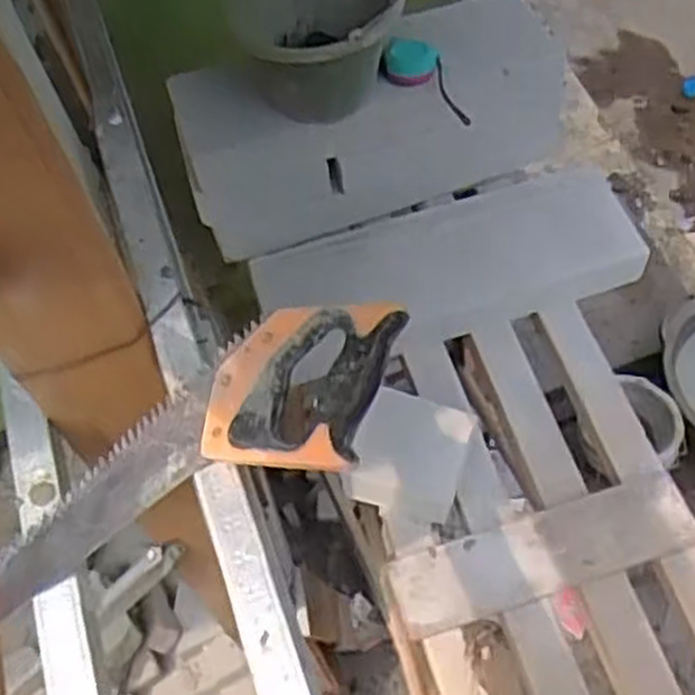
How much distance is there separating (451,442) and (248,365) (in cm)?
65.7

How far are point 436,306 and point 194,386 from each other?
2.503 feet

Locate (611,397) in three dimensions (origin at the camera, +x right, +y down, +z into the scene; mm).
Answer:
(404, 76, 1318)

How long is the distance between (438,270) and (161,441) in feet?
2.615

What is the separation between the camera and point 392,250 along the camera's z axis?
135.6 cm

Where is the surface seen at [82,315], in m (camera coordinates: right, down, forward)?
(-0.192, -0.024, 0.637)

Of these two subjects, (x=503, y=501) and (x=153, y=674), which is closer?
(x=503, y=501)

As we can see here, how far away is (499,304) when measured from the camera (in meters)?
1.367

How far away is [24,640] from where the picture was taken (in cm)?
66.6

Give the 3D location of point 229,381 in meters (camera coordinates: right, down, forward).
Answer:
(-0.083, 0.024, 0.617)

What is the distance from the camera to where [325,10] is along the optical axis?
117.2cm

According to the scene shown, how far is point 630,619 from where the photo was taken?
112.9 cm

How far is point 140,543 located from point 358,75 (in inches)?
25.81

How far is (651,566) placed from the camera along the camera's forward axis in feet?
3.779

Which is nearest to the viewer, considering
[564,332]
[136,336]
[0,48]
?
[0,48]

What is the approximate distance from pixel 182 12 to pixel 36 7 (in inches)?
23.28

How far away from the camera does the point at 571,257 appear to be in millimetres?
1384

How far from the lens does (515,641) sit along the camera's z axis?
44.28 inches

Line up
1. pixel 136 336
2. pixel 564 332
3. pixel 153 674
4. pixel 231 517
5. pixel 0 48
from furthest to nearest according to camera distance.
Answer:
pixel 153 674
pixel 564 332
pixel 136 336
pixel 231 517
pixel 0 48

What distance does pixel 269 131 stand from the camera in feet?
4.121

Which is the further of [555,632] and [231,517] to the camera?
[555,632]

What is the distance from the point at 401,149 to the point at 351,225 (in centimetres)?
16.7

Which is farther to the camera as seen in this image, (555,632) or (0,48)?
(555,632)
